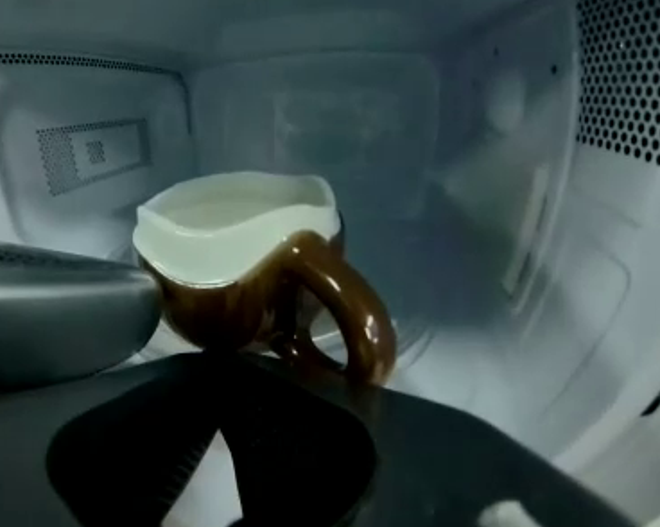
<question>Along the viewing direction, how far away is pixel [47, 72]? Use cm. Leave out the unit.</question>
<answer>8.1</answer>
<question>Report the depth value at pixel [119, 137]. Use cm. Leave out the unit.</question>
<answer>18.3</answer>
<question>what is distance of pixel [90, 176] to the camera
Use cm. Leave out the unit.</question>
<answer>16.0</answer>
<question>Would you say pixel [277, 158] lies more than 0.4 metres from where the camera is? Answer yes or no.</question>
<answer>No</answer>
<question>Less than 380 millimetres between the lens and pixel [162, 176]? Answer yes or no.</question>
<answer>Yes</answer>
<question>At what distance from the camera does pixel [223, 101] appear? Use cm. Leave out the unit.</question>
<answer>25.9</answer>
